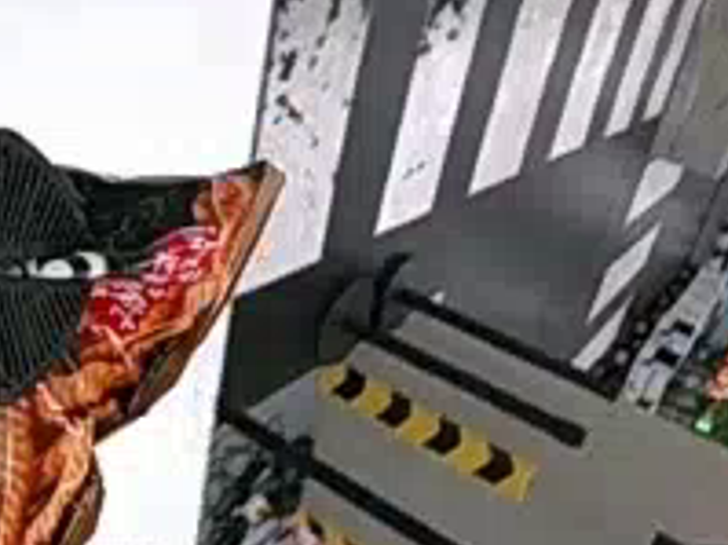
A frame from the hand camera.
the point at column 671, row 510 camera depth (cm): 255.3
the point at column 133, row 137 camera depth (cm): 54.9
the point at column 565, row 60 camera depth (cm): 365.2
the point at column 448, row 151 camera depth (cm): 296.5
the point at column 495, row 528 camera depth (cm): 262.0
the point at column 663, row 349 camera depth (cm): 941.7
